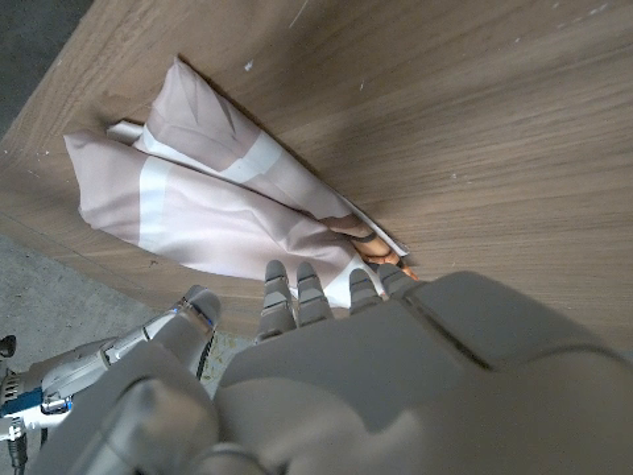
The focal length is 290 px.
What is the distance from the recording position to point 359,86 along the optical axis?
162 mm

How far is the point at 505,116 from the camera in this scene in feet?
0.542

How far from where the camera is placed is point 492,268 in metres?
0.278

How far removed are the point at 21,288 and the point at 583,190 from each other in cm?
106.4

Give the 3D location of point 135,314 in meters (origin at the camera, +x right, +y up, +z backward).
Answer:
(-0.622, -0.243, -0.913)

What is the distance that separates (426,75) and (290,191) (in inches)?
4.07

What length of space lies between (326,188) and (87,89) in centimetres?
18.9

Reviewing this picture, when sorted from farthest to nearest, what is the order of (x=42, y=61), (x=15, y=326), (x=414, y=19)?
(x=42, y=61)
(x=15, y=326)
(x=414, y=19)

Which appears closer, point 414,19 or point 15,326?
point 414,19

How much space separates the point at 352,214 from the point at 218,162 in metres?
0.109

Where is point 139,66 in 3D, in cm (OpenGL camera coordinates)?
(-11.3, 10.0, -17.3)

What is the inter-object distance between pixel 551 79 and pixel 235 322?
0.734m

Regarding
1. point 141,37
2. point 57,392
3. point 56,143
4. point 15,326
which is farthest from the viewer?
point 15,326

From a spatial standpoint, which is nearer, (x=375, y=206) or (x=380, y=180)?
(x=380, y=180)

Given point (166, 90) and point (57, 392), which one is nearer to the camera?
point (166, 90)

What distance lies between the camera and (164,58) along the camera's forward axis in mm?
166

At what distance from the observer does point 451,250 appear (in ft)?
0.882

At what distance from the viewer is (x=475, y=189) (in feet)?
0.682

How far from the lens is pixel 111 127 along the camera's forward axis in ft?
0.718

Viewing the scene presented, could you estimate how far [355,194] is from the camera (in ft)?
0.769

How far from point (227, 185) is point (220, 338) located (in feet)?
2.921

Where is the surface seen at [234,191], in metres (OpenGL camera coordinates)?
(-0.063, 0.032, -0.216)

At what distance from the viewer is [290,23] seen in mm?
142
